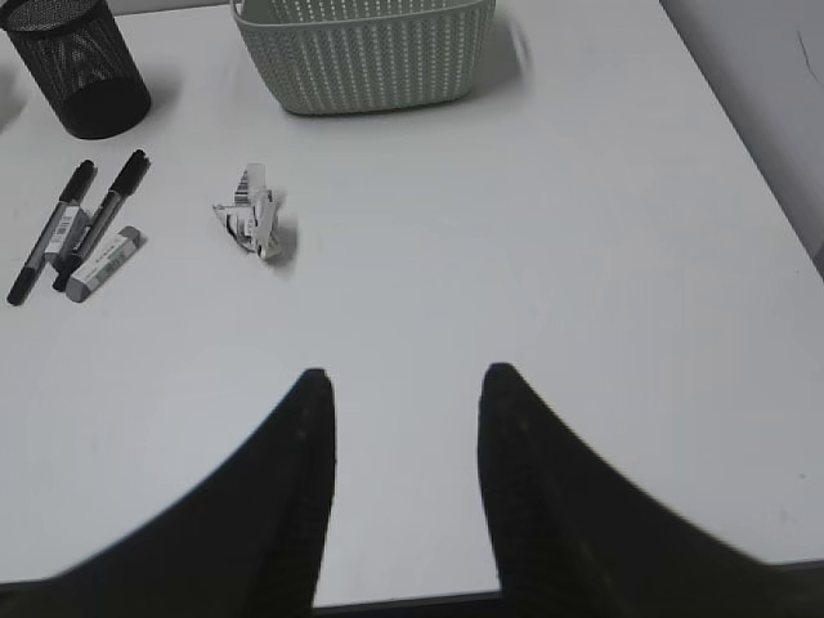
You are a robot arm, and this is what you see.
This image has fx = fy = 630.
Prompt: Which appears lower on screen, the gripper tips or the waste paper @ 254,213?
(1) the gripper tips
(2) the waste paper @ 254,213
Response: 1

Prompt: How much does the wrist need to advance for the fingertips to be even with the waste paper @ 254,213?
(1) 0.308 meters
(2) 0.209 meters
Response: 1

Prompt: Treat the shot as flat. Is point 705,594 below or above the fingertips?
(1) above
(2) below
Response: 2

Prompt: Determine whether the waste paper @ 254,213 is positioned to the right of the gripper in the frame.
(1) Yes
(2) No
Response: 2

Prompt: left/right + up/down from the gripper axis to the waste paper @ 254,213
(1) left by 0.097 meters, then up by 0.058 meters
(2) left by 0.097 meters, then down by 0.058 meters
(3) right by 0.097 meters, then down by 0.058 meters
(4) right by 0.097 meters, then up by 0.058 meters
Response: 2

